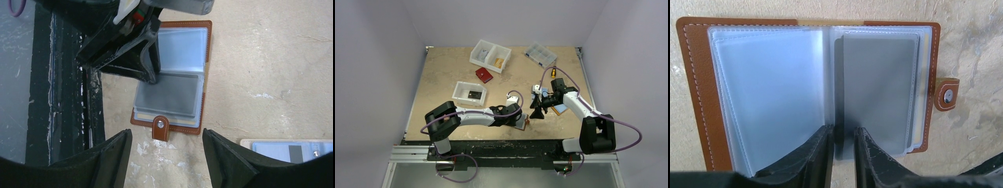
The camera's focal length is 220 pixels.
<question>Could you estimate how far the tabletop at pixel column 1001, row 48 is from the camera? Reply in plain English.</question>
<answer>Seen from the camera, the tabletop at pixel column 1001, row 48 lies at a depth of 17.0 centimeters.</answer>
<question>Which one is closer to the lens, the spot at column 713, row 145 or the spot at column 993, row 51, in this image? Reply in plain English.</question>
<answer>Of the spot at column 713, row 145 and the spot at column 993, row 51, the shallower in depth is the spot at column 713, row 145.</answer>
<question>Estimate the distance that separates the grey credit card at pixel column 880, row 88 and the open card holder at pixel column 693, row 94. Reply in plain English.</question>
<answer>The distance from the grey credit card at pixel column 880, row 88 to the open card holder at pixel column 693, row 94 is 11.6 centimeters.</answer>
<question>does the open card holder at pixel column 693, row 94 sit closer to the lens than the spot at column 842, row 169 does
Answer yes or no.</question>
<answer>Yes.</answer>
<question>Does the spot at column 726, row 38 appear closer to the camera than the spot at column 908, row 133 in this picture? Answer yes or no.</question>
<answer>Yes.</answer>
